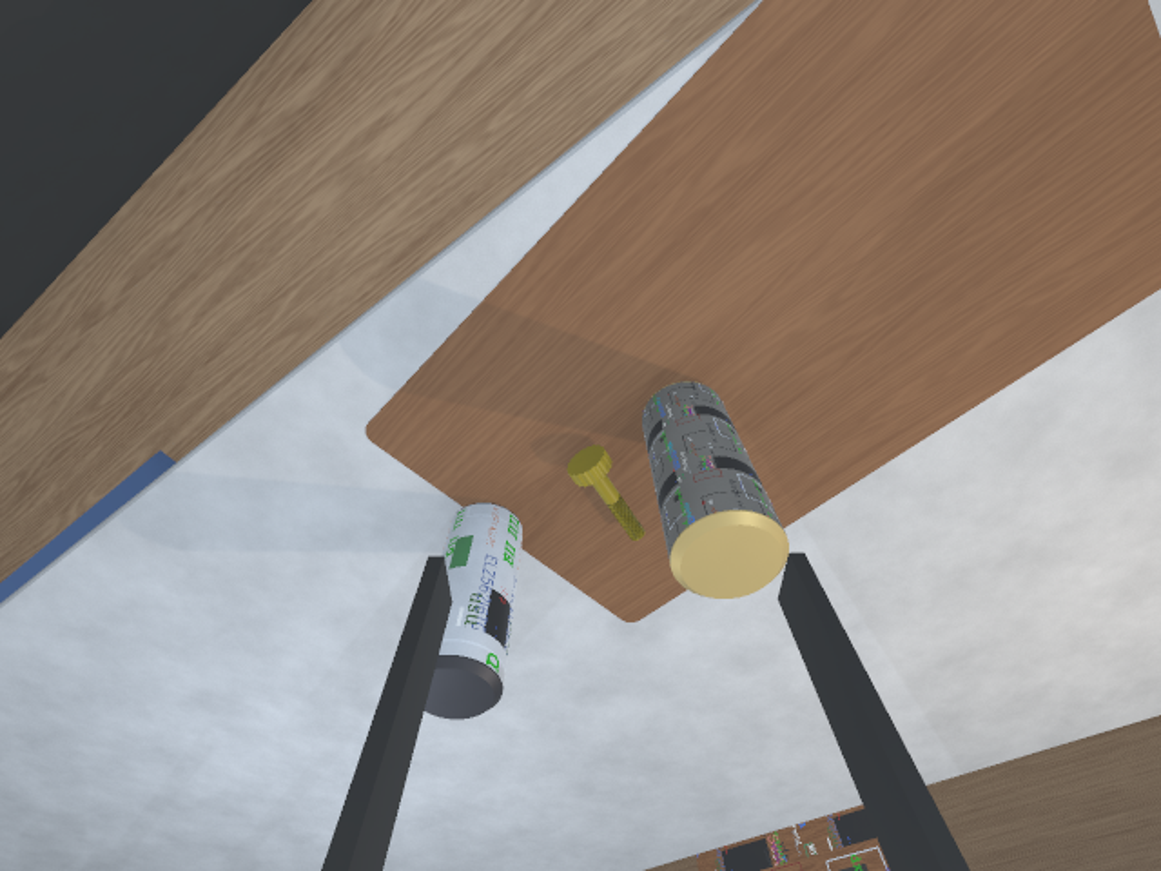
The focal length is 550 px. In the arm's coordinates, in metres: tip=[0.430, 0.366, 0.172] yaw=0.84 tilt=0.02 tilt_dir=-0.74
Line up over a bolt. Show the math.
Bolt: at (594, 472)
Going straight down, the gripper lands at: (596, 339)
Error right in the picture ≈ -0.001 m
Error up in the picture ≈ -0.078 m
Picture right, in the arm's axes = (cos(yaw), sin(yaw)) = (cos(0.84), sin(0.84)) = (0.667, 0.745)
Picture up, in the arm's axes = (-sin(yaw), cos(yaw)) = (-0.745, 0.667)
Move = error right × picture right + error up × picture up = -0.001 × (0.667, 0.745) + (-0.078) × (-0.745, 0.667) = (0.057, -0.053) m
New position = tip + move = (0.430, 0.366) + (0.057, -0.053) = (0.487, 0.313) m
Length of the move = √(0.057² + (-0.053)²) = 0.078 m
Lined up before the move (within 0.02 m)? 0.078 ≥ 0.02, so no
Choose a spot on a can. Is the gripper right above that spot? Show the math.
Can: at (710, 496)
Going straight down, the gripper lands at: (596, 339)
Error right in the picture ≈ 0.047 m
Error up in the picture ≈ -0.027 m
Picture right, in the arm's axes = (cos(yaw), sin(yaw)) = (cos(0.84), sin(0.84)) = (0.667, 0.745)
Picture up, in the arm's axes = (-sin(yaw), cos(yaw)) = (-0.745, 0.667)
Move = error right × picture right + error up × picture up = 0.047 × (0.667, 0.745) + (-0.027) × (-0.745, 0.667) = (0.051, 0.017) m
New position = tip + move = (0.430, 0.366) + (0.051, 0.017) = (0.481, 0.383) m
Length of the move = √(0.051² + 0.017²) = 0.054 m
Lined up (within 0.02 m)? 0.054 ≥ 0.02, so no
